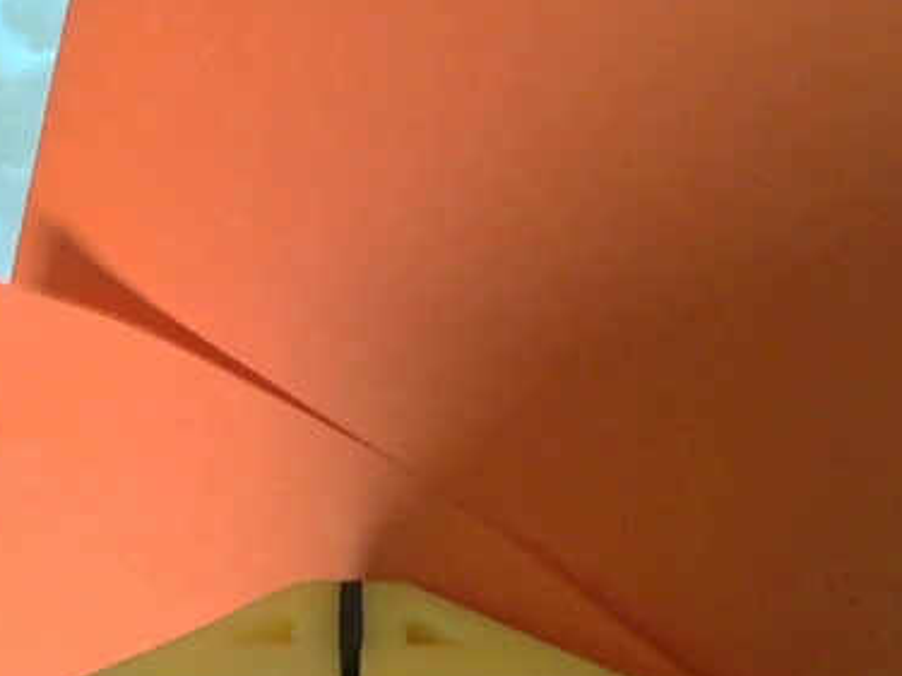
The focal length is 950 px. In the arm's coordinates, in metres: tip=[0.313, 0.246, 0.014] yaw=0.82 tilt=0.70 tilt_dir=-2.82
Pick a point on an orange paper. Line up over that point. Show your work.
Orange paper: pixel (580, 150)
Where the gripper would land: (368, 623)
Error right in the image ≈ 0.021 m
Error up in the image ≈ 0.047 m
Image right, in the arm's axes = (cos(yaw), sin(yaw)) = (cos(0.82), sin(0.82)) = (0.682, 0.731)
Image up, in the arm's axes = (-sin(yaw), cos(yaw)) = (-0.731, 0.682)
Move = error right · image right + error up · image up = 0.021 · (0.682, 0.731) + 0.047 · (-0.731, 0.682) = (-0.020, 0.047) m
Target = tip + move = (0.313, 0.246) + (-0.020, 0.047) = (0.293, 0.293) m
Distance to move = √((-0.020)² + 0.047²) = 0.051 m
Lined up to begin with (within 0.02 m)? 0.051 ≥ 0.02, so no
